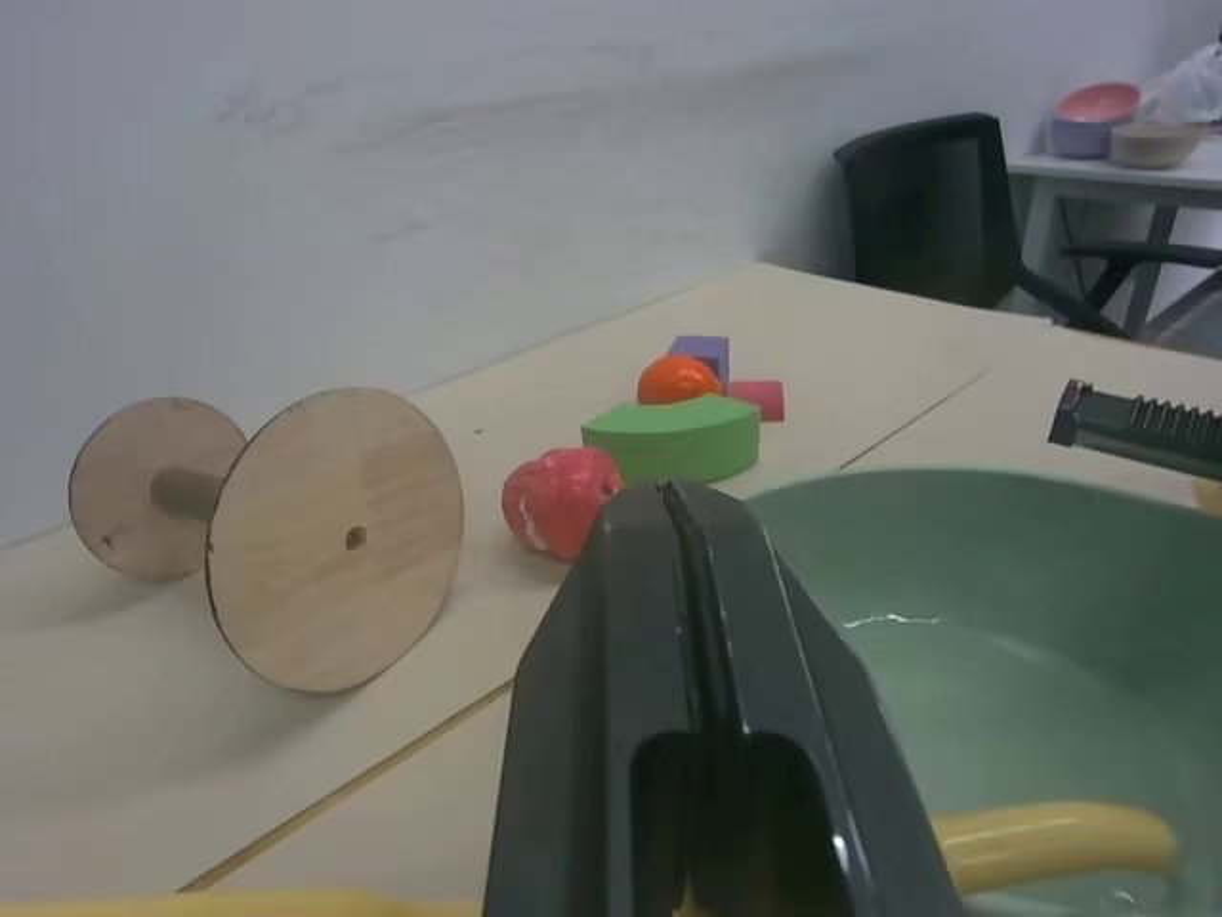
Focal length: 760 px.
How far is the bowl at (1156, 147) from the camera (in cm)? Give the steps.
Physical size ~ 11.4 cm
Opposite edges: (1110, 147), (1198, 147)
Size in pixels = 1198 - 1110 = 88 px
Depth = focal length * physical size / size in pixels = 760 * 11.4 / 88 = 98.5 cm
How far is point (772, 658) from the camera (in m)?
0.062
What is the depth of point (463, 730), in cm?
33.1
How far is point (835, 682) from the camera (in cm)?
6.3
